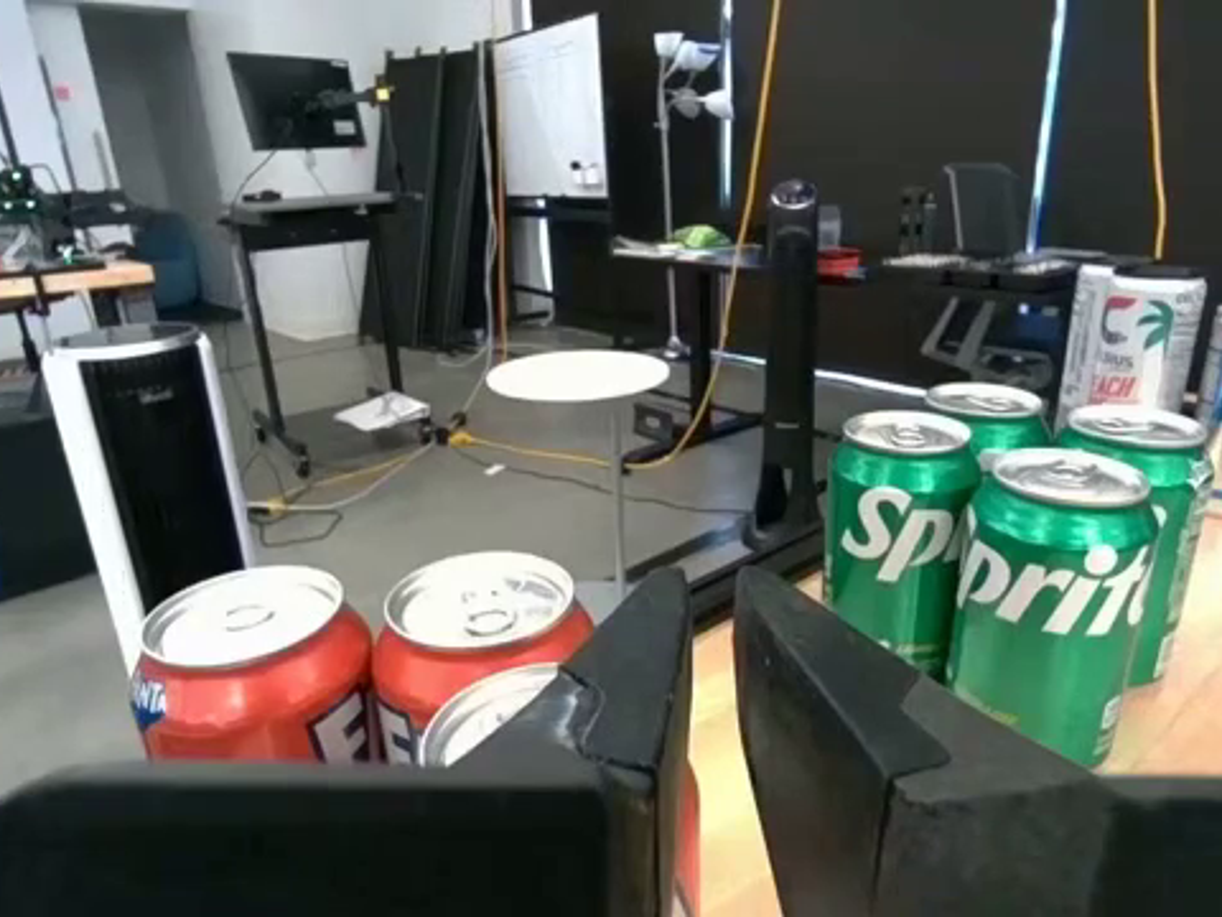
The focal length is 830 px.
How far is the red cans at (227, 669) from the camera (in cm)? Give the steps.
Real size ≈ 6.6 cm
Endpoints: (131, 676), (369, 660)
Size in the image = sqrt((369 - 131)^2 + (676 - 660)^2) = 239 px
Depth = focal length * real size / size in the image = 830 * 6.6 / 239 = 22.9 cm
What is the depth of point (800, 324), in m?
2.415
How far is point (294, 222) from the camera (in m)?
3.168
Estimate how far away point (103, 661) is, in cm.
209.4
